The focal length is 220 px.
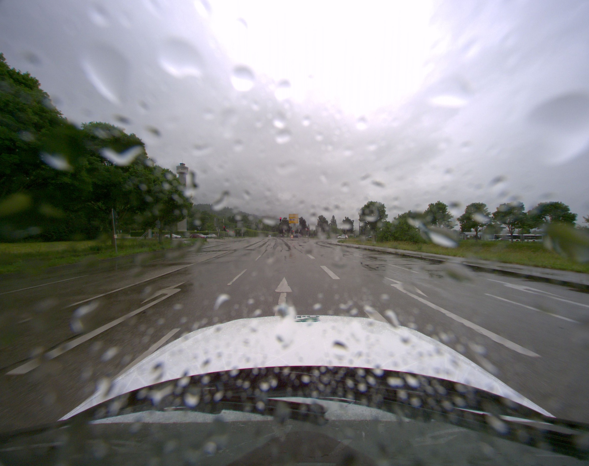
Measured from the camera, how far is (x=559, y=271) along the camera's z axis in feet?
27.1

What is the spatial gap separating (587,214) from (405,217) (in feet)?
72.3

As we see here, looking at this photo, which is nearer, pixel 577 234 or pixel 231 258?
pixel 231 258

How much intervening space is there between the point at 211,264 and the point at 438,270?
418 inches

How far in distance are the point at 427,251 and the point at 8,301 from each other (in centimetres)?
2007

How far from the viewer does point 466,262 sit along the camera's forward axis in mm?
10680

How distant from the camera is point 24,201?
1572cm

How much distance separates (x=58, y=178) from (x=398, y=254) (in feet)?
82.1

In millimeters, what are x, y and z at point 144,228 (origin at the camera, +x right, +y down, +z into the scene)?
(-33940, -778, 48511)

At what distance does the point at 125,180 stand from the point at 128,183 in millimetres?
291

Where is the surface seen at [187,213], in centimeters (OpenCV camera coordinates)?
(-1639, -262, 3258)

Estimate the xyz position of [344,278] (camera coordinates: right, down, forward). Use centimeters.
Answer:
(152, 152, 733)

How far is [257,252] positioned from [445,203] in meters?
53.1

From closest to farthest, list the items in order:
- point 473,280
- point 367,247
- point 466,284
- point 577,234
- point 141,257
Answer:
point 466,284 → point 473,280 → point 141,257 → point 367,247 → point 577,234

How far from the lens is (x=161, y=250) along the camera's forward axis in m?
20.9

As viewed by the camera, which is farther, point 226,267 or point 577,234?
point 577,234

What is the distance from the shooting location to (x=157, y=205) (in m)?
24.7

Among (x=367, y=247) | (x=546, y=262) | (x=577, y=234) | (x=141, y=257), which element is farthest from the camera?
(x=577, y=234)

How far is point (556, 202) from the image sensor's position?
5145 cm

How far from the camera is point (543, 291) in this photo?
5.81 metres

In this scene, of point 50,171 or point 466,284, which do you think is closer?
point 466,284

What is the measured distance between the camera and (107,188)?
62.3 ft

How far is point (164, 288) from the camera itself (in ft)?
21.1
